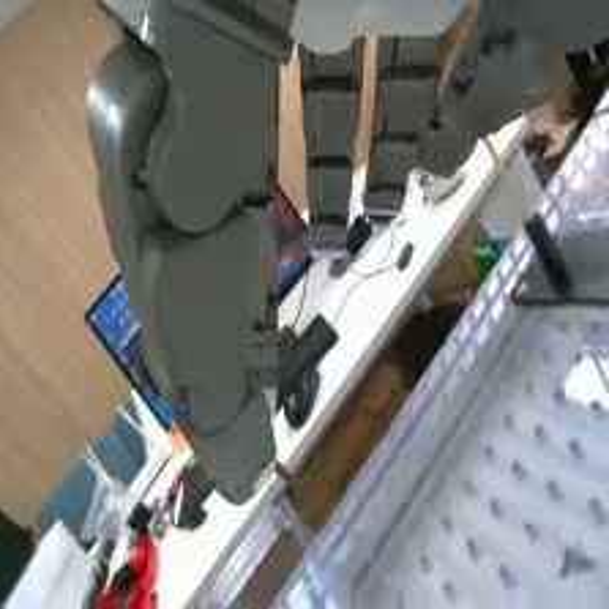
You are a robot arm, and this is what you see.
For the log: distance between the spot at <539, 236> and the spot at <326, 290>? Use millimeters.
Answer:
About 762mm.
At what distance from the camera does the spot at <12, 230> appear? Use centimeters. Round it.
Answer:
About 230cm.
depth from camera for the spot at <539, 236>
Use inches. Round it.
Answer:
About 13in.
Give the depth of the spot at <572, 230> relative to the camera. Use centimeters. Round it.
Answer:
About 35cm.
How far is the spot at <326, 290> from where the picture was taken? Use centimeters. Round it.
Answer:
About 107cm.
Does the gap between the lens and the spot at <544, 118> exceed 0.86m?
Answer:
Yes.
